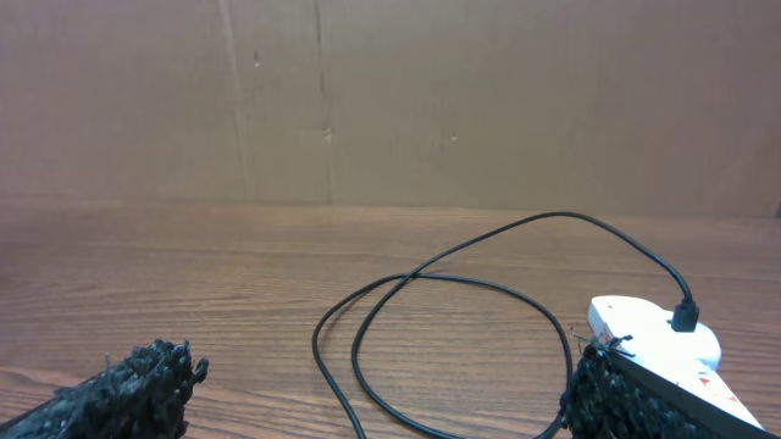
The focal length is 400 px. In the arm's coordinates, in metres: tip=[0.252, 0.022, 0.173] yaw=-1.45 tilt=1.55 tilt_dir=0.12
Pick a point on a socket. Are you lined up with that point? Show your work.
Socket: pixel (654, 332)
Spot straight below the gripper: below the image
Error right in the image ≈ 0.194 m
Error up in the image ≈ 0.153 m
Image right, in the arm's axes = (cos(yaw), sin(yaw)) = (cos(-1.45), sin(-1.45)) = (0.121, -0.993)
Image up, in the arm's axes = (-sin(yaw), cos(yaw)) = (0.993, 0.121)
Move = error right · image right + error up · image up = 0.194 · (0.121, -0.993) + 0.153 · (0.993, 0.121) = (0.175, -0.174) m
Target = tip + move = (0.252, 0.022) + (0.175, -0.174) = (0.427, -0.152) m
Distance to move = √(0.175² + (-0.174)²) = 0.247 m
Lined up (within 0.02 m)? 0.247 ≥ 0.02, so no
